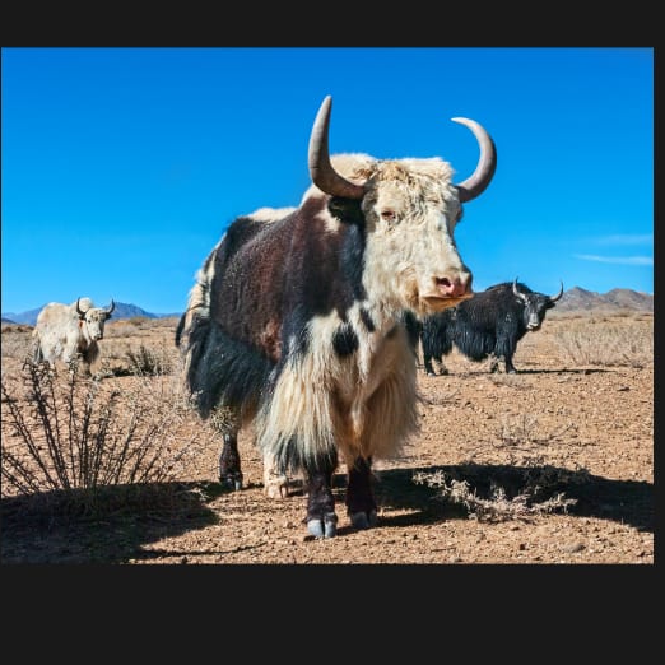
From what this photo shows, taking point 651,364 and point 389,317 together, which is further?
point 651,364

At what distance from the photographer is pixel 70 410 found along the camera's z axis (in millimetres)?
5762

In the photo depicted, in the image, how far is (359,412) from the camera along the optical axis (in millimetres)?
5417

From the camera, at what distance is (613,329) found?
2484 centimetres

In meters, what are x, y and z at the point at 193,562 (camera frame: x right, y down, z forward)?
(-0.75, 1.23, 4.79)

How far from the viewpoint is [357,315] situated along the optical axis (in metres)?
5.10

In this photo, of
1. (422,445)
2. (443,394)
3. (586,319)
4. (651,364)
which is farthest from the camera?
(586,319)

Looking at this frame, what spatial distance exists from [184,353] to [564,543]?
3.54m

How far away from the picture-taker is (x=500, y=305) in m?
16.7

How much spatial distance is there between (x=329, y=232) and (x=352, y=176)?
37cm

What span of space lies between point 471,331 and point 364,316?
11.9m

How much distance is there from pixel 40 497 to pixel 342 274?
241 centimetres

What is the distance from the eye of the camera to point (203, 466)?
7.44 meters

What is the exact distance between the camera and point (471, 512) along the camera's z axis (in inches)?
230

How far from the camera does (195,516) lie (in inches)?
231

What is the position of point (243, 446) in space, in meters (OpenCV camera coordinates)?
(-0.86, 1.11, 8.66)

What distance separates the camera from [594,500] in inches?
242

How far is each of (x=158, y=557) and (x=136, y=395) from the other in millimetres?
1649

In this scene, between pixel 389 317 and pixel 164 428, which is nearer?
pixel 389 317

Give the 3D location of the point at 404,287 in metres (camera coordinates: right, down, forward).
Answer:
(0.39, -0.24, 4.77)

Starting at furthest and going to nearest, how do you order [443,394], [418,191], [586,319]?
[586,319], [443,394], [418,191]

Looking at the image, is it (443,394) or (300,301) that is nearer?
(300,301)

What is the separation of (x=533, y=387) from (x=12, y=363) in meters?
9.94
